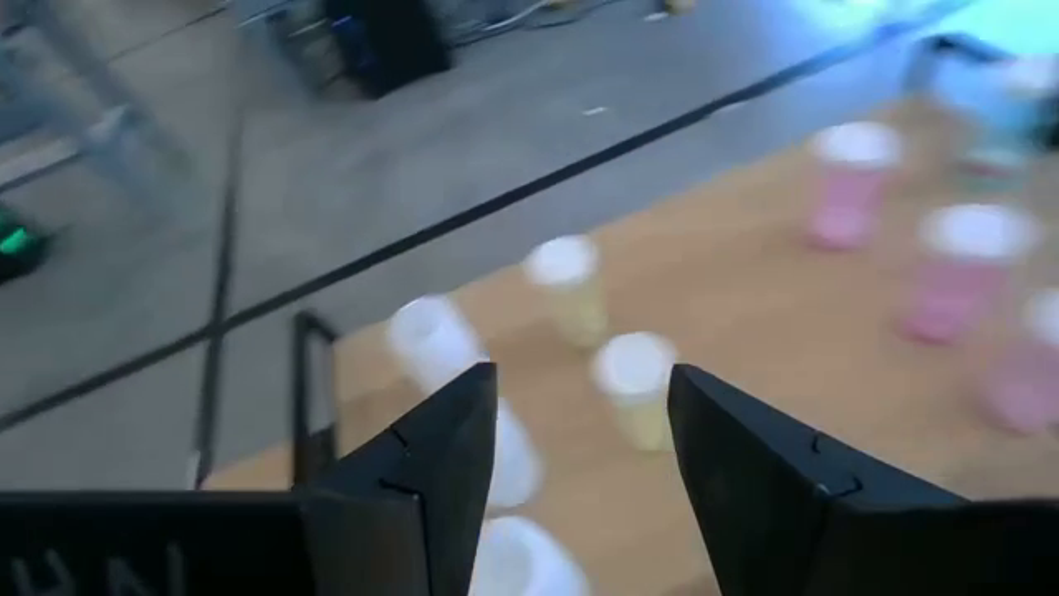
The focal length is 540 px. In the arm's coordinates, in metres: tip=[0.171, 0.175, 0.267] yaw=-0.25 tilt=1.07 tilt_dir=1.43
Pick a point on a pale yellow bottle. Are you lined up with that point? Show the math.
Pale yellow bottle: at (634, 361)
Where the gripper would land if lowered straight down: (630, 572)
Offset right in the picture ≈ 0.012 m
Offset up in the picture ≈ 0.057 m
Picture right, in the arm's axes = (cos(yaw), sin(yaw)) = (cos(-0.25), sin(-0.25)) = (0.969, -0.247)
Picture up, in the arm's axes = (-sin(yaw), cos(yaw)) = (0.247, 0.969)
Move = offset right · picture right + offset up · picture up = 0.012 · (0.969, -0.247) + 0.057 · (0.247, 0.969) = (0.026, 0.052) m
Goal = tip + move = (0.171, 0.175) + (0.026, 0.052) = (0.197, 0.227) m
Length of the move = √(0.026² + 0.052²) = 0.058 m
Lined up (within 0.02 m)? 0.058 ≥ 0.02, so no
